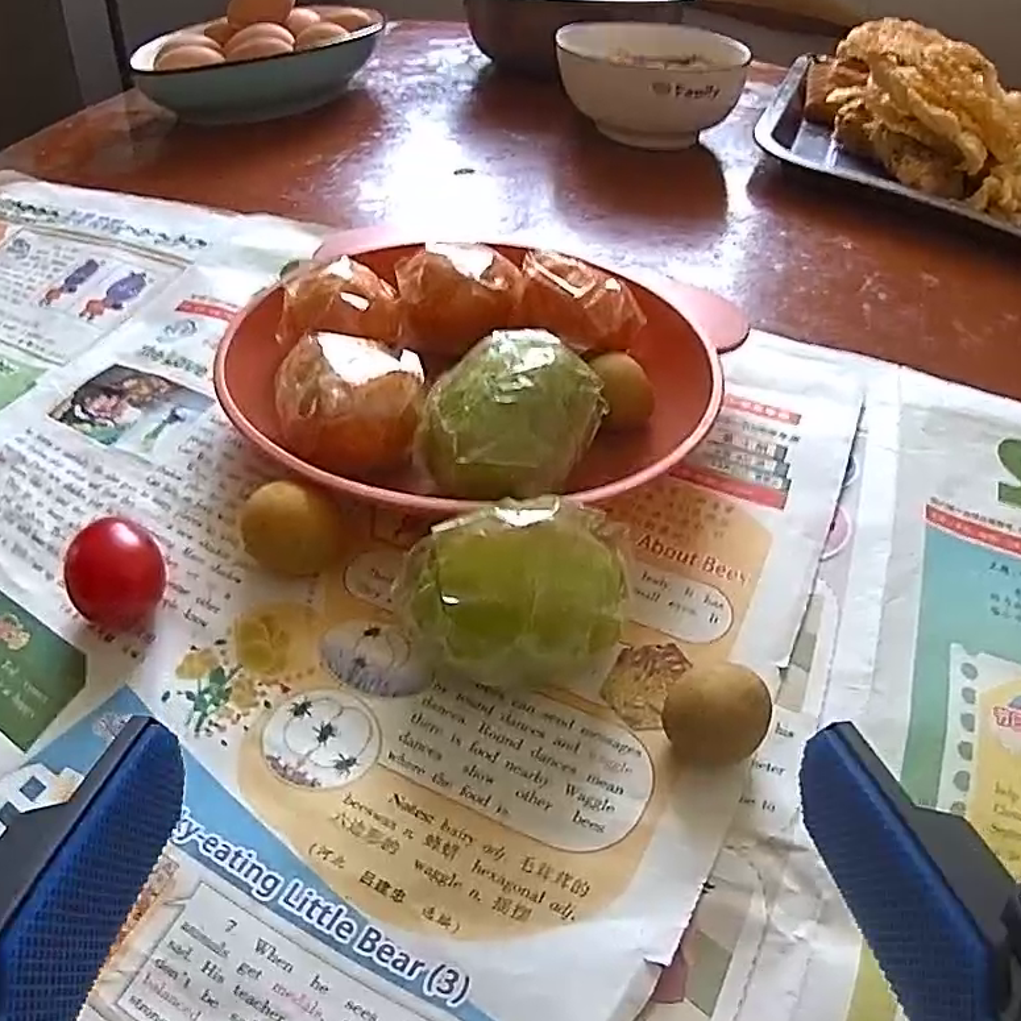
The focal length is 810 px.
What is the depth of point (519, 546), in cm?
17.2
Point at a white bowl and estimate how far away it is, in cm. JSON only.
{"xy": [656, 86], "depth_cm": 38.0}
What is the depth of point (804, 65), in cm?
53.5
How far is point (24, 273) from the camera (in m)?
0.35
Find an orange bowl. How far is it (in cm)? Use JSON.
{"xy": [671, 347], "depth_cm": 25.3}
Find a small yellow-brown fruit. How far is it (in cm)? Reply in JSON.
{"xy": [714, 716], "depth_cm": 16.7}
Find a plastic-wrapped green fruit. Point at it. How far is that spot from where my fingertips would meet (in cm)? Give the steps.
Where the fingertips would meet: at (496, 734), depth: about 12.9 cm
Plastic-wrapped green fruit: at (510, 419), depth: about 20.3 cm
Forward = object depth - fingertip depth = 20.3 - 12.9 = 7.4 cm
Right of the fingertips: about 0.4 cm
Down from the fingertips: about -6.0 cm
Total distance = sqrt(forward^2 + right^2 + down^2) = sqrt(7.4^2 + 0.4^2 + (-6.0)^2) = 9.5 cm
